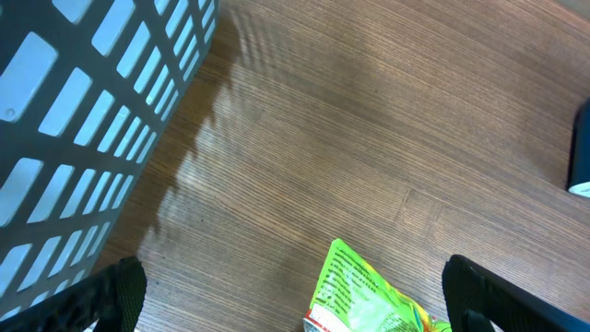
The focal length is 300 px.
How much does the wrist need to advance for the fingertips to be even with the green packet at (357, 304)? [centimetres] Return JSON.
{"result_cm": 10.3}

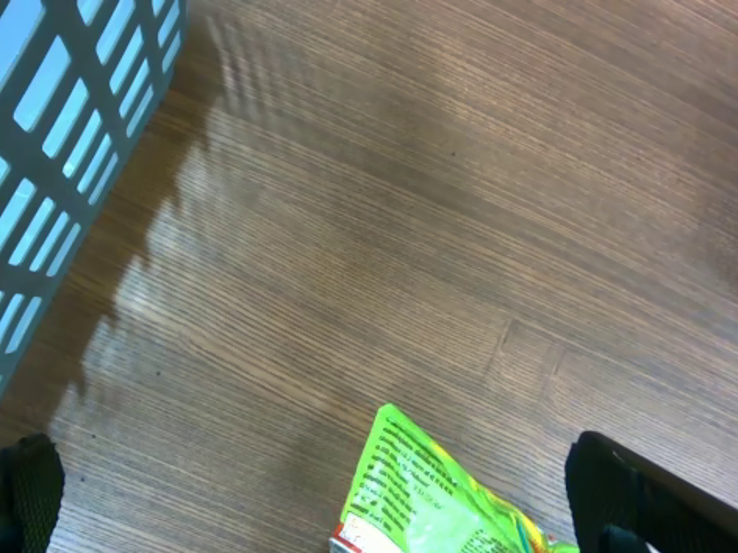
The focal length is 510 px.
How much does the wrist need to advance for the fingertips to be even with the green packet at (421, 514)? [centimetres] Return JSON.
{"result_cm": 10.4}

